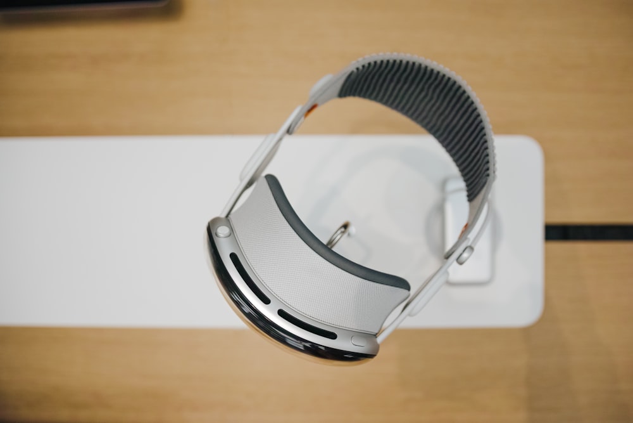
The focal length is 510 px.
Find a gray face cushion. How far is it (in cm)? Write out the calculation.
Location: (310, 265)
Edge pixels: (237, 209), (383, 321)
Span in the image = √((383 - 237)² + (321 - 209)²) = 184 px
True span ≈ 15.3 cm
Distance from the camera = focal length × true span / span in the image = 510 × 15.3 / 184 = 42.4 cm
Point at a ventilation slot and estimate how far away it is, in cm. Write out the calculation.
Location: (306, 325)
Edge pixels: (277, 312), (335, 338)
Span in the image = √((335 - 277)² + (338 - 312)²) = 64 px
True span ≈ 5.2 cm
Distance from the camera = focal length × true span / span in the image = 510 × 5.2 / 64 = 41.4 cm
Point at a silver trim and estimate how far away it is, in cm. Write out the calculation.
Location: (278, 304)
Edge pixels: (209, 224), (375, 354)
Span in the image = √((375 - 209)² + (354 - 224)²) = 211 px
True span ≈ 17.3 cm
Distance from the camera = focal length × true span / span in the image = 510 × 17.3 / 211 = 41.8 cm
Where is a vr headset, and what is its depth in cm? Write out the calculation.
Location: (303, 262)
Edge pixels: (260, 330), (455, 77)
Span in the image = √((455 - 260)² + (330 - 77)²) = 319 px
True span ≈ 27.3 cm
Distance from the camera = focal length × true span / span in the image = 510 × 27.3 / 319 = 43.6 cm
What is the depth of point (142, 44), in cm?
61.7
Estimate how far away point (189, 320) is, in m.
0.595
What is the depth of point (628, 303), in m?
0.607
